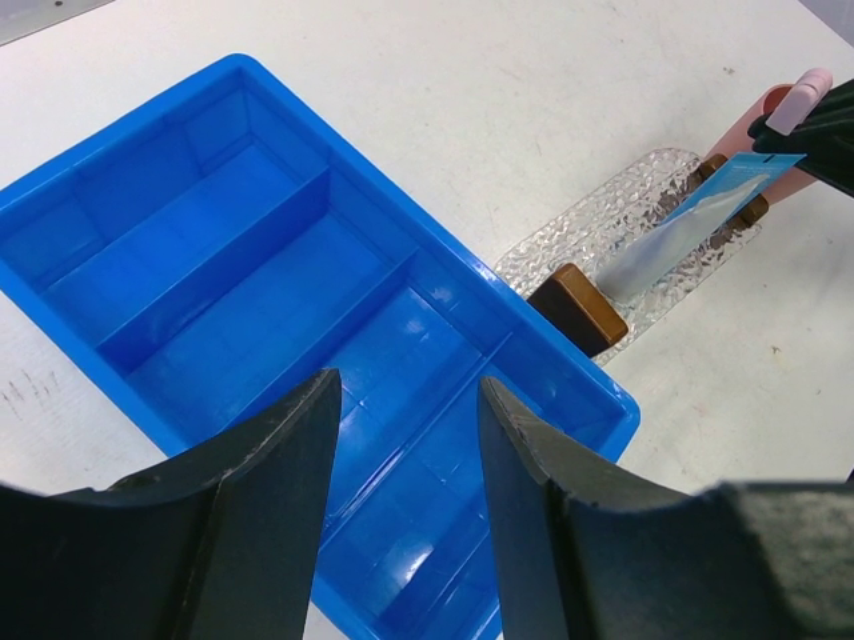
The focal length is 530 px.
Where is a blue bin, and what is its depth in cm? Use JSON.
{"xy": [227, 286], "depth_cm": 36.0}
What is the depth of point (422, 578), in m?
0.335
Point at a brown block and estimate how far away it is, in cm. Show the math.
Location: (567, 299)
Endpoints: (547, 279), (613, 345)
Span in pixels = sqrt((613 - 547)^2 + (345 - 279)^2) = 93 px
Physical span: about 5.9 cm
Depth = focal length * physical span / span in pixels = 530 * 5.9 / 93 = 33.6 cm
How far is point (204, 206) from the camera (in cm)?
38.5
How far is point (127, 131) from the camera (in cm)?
30.7
